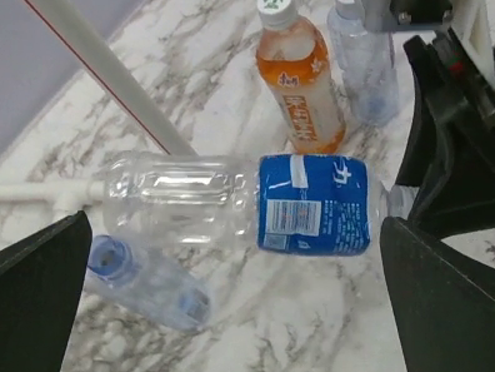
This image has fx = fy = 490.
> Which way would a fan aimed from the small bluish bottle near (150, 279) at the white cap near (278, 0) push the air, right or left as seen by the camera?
right
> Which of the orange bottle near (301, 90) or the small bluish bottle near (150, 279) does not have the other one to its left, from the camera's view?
the small bluish bottle
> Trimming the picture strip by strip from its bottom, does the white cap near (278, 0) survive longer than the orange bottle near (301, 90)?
yes
